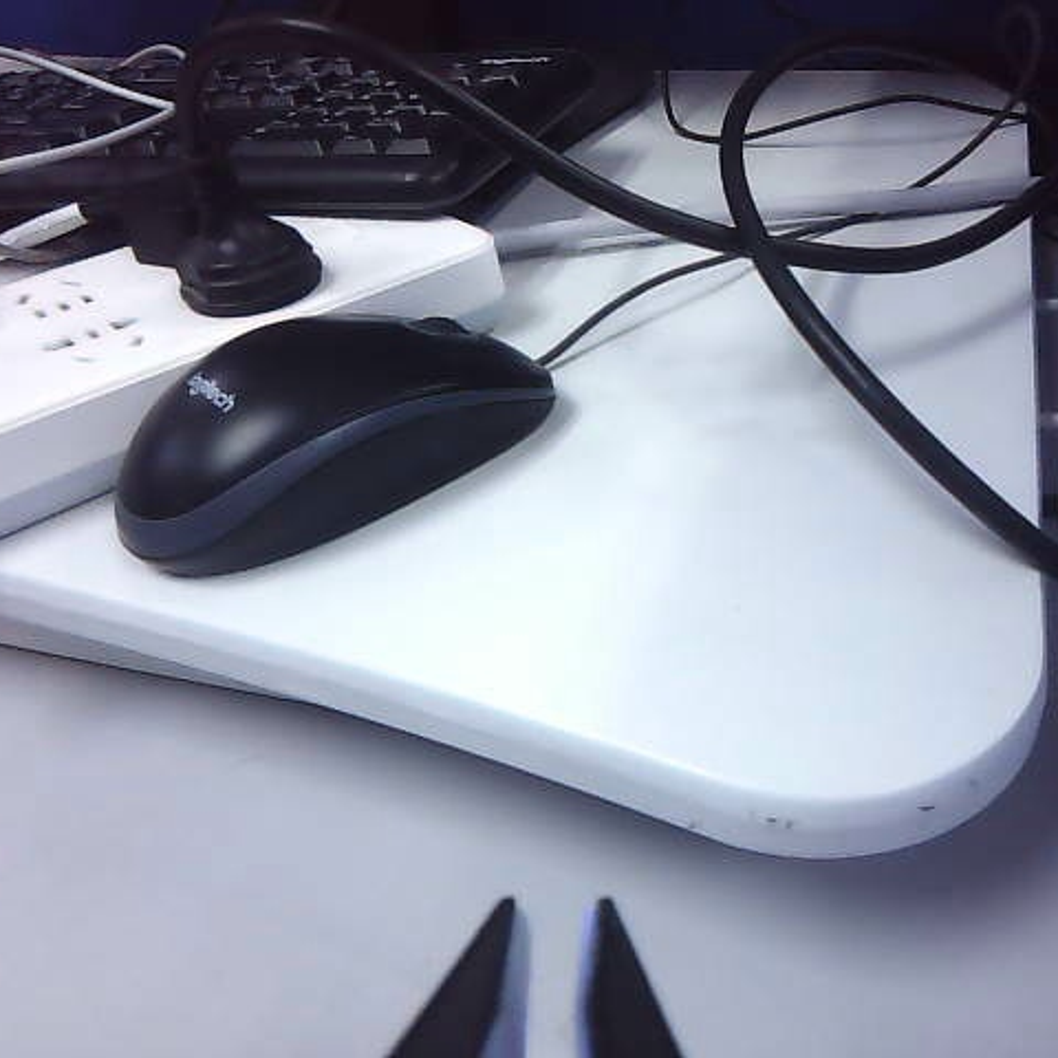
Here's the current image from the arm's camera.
Measured along its longest side, the mouse at pixel (327, 441) is about 10 cm.
Edge to edge, the mouse at pixel (327, 441) spans 6 cm.
